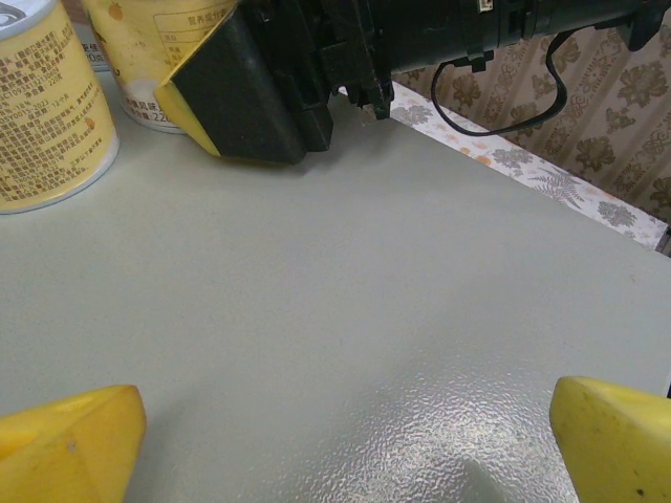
In this camera frame, is the yellow can near (59, 141) above or below where the gripper is pointing, i.e. should it move up or down?
[A] up
[B] down
=> [A]
Sideways move to line up with the yellow can near (59, 141), please.
[A] right: 10.6 cm
[B] left: 10.6 cm
=> [B]
How far in front of the tool tip does the yellow can near (59, 141) sit along the gripper's pointing direction, ignoring sideways offset?
[A] 8.3 cm
[B] 5.7 cm
=> [A]
